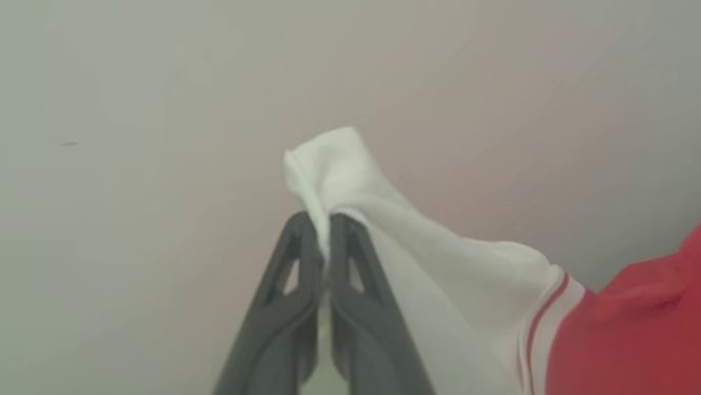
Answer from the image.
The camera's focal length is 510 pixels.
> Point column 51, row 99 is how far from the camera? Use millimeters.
Estimated at 313mm.
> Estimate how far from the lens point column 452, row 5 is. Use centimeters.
34.6cm or so.
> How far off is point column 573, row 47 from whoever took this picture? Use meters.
Its depth is about 0.380m.
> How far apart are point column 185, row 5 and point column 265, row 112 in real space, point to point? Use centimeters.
That's roughly 8.3cm.
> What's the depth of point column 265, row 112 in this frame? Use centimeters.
34.7cm.
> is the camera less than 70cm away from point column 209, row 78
yes
